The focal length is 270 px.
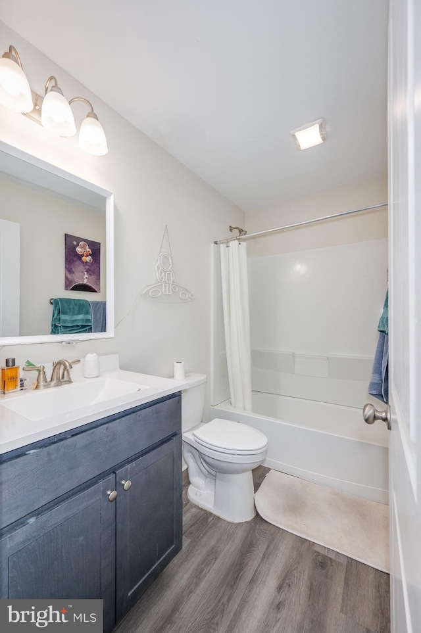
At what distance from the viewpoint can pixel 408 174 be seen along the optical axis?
1.29 feet

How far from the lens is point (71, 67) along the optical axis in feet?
4.44

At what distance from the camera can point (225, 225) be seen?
2.77 meters

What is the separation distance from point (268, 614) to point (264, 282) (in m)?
2.53

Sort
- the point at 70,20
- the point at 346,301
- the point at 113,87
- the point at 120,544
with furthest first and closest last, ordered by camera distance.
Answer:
the point at 346,301
the point at 113,87
the point at 70,20
the point at 120,544

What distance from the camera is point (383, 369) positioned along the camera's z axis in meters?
1.15

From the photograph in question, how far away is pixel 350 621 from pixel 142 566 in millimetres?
870

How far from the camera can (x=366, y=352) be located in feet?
7.95

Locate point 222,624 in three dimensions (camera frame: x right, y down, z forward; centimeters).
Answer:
(5, 123, 107)

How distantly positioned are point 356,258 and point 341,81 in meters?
1.42

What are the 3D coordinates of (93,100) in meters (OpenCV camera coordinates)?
(-0.66, -1.22, 1.52)

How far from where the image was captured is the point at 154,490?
1139 mm

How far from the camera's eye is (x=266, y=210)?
9.87 ft

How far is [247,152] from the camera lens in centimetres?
203

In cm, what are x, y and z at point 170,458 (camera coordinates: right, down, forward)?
(-18, 65, 123)

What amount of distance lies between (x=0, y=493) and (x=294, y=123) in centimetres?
226

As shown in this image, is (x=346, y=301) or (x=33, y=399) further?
(x=346, y=301)

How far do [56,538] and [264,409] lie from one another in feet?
7.60

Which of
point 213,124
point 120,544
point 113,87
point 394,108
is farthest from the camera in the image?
point 213,124

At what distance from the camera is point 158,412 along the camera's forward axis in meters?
1.16

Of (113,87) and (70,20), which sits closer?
(70,20)

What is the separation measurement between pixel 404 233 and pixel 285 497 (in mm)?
1937

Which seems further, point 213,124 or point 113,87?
point 213,124
